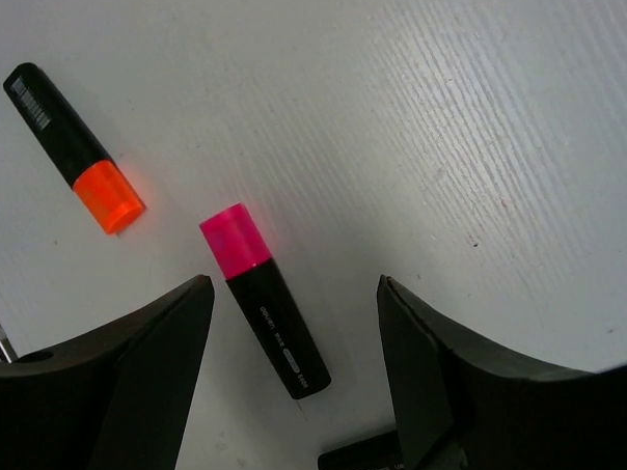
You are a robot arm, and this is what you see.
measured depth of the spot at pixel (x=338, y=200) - 0.21 m
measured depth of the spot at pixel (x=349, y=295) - 0.21 m
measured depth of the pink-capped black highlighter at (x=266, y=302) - 0.20 m
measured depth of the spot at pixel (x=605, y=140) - 0.18 m
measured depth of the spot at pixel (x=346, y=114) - 0.20 m
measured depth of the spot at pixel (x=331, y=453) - 0.22 m
